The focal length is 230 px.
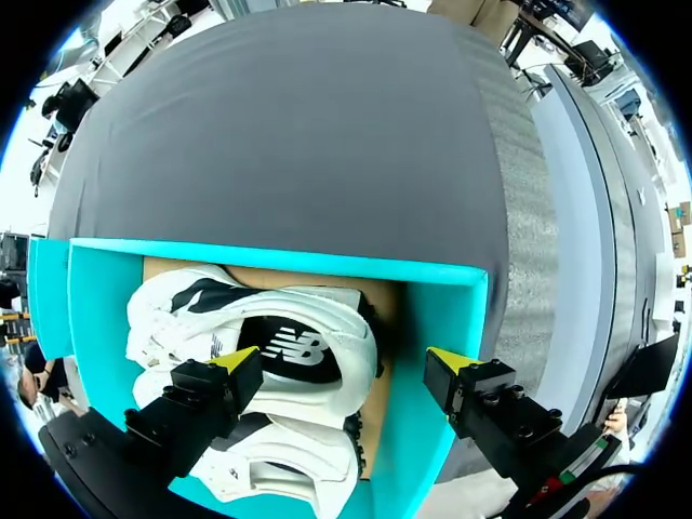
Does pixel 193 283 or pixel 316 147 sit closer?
pixel 193 283

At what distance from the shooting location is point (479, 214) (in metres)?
0.233

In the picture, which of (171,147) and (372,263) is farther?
(171,147)

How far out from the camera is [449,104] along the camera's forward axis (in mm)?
242

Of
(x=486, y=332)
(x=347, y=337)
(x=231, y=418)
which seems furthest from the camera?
(x=486, y=332)

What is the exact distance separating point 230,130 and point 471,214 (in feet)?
1.088

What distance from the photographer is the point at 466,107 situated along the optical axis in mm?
241

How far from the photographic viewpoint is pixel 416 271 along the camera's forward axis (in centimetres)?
9.3

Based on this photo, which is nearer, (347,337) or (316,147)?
(347,337)

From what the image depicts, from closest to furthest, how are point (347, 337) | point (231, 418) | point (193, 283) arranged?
1. point (231, 418)
2. point (347, 337)
3. point (193, 283)

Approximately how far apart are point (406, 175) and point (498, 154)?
0.155 m

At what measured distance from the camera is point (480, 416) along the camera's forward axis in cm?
5.1

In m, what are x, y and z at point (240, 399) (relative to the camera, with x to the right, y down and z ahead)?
(-0.044, 0.057, 0.077)

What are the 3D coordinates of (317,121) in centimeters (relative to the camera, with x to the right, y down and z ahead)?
(-3.4, -17.9, 24.4)

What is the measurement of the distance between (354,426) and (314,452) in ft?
0.199

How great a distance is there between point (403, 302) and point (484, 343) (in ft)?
0.402

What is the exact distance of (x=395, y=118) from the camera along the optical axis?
24.2 cm

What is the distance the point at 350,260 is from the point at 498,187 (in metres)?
0.261

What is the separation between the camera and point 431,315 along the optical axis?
0.471 ft

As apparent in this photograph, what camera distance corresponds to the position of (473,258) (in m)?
0.230

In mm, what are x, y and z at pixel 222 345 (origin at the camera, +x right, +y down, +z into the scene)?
(-83, 55, 133)

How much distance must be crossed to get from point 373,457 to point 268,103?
497mm

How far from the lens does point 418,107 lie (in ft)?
0.796
